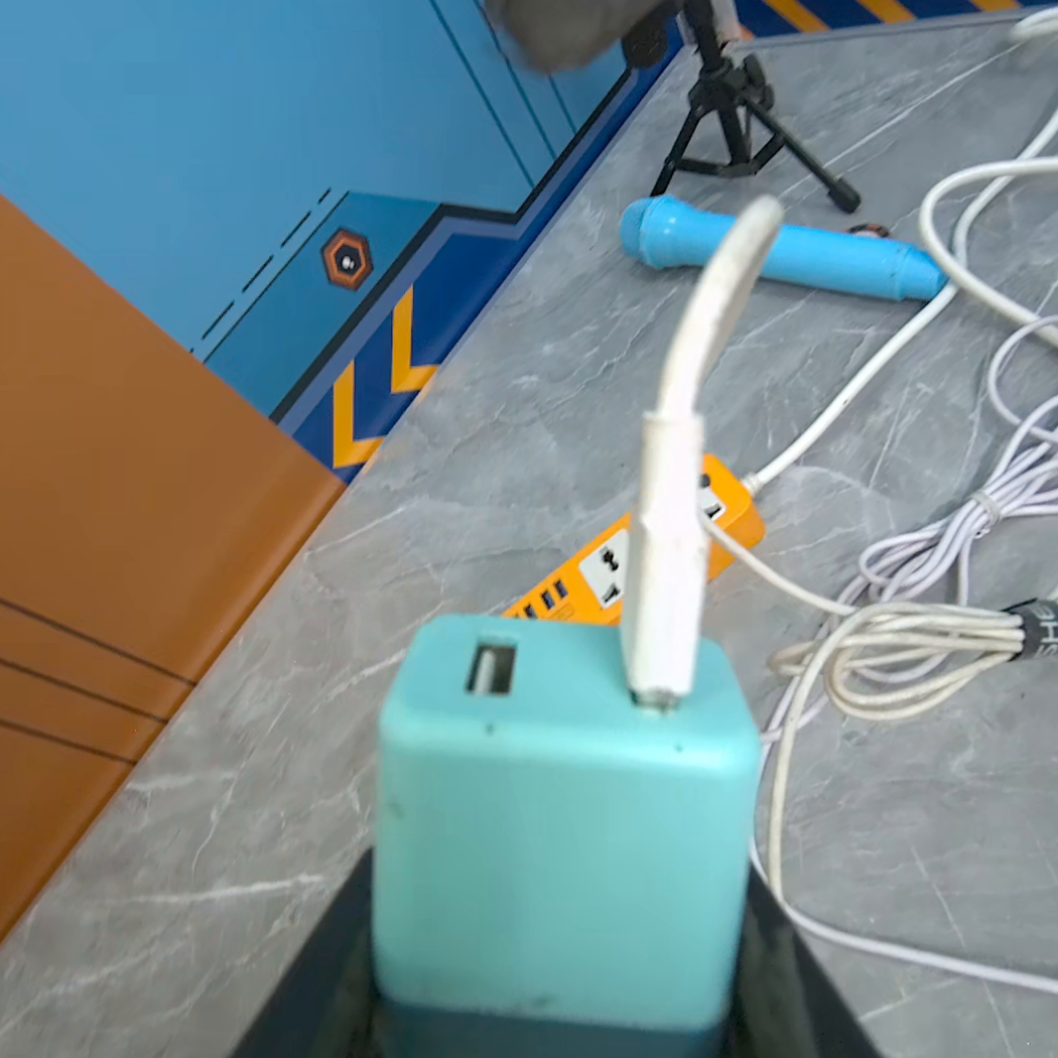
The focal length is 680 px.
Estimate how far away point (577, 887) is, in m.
0.070
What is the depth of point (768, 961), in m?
0.075
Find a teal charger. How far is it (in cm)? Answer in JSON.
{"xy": [565, 814], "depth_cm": 6.8}
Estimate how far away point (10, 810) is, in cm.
50.7
